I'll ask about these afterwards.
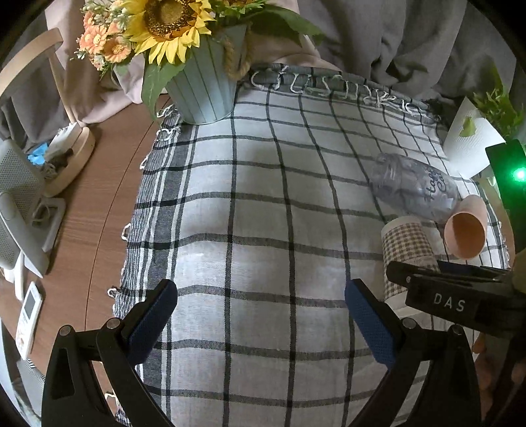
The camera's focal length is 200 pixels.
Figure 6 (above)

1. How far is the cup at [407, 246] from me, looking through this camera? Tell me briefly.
Around 15.3 centimeters.
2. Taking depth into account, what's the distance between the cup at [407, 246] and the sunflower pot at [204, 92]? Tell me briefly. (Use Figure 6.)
I'd say 31.0 centimeters.
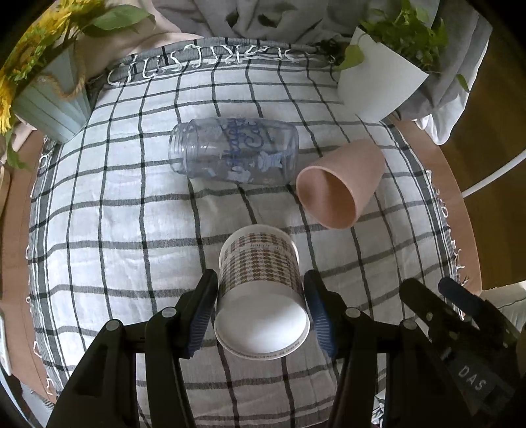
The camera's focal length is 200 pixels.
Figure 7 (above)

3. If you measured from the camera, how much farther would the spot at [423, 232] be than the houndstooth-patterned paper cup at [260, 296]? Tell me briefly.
The spot at [423, 232] sits 15.1 centimeters further back.
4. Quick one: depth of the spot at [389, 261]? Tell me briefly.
22.1 centimeters from the camera.
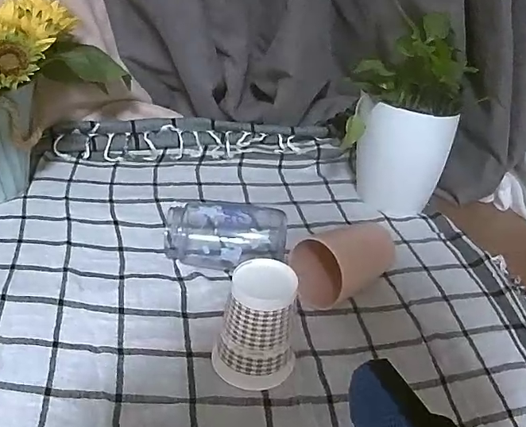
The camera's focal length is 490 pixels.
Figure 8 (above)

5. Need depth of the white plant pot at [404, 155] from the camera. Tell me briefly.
About 61.2 centimeters.
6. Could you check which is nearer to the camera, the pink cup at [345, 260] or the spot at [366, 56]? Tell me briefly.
It looks like the pink cup at [345, 260] is nearer.
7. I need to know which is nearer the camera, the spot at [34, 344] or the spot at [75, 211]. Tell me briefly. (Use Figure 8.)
I'd say the spot at [34, 344].
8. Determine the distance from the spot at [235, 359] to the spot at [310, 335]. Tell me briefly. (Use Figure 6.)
Roughly 7.3 centimeters.
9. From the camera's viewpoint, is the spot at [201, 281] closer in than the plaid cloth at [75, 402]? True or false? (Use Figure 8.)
False
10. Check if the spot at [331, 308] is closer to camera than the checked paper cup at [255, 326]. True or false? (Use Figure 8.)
False
